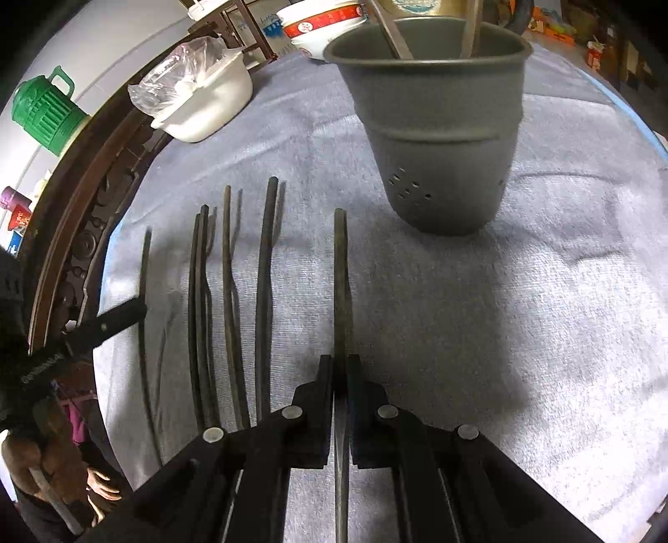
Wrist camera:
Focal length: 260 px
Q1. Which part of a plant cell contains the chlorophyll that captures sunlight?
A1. Chlorophyll is found in the chloroplasts.

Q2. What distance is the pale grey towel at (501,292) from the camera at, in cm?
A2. 11.0 cm

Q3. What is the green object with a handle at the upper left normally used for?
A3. It looks like a jug, which is used for holding and pouring liquids.

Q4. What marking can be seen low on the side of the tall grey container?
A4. It has a cluster of small holes.

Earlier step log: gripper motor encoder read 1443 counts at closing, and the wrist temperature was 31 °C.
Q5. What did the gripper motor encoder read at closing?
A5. The encoder read 1443 counts.

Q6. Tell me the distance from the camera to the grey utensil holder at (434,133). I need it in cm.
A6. 6.9 cm

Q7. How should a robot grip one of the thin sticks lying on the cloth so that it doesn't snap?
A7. Gently, near its middle

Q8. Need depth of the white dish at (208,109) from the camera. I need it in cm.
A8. 25.1 cm

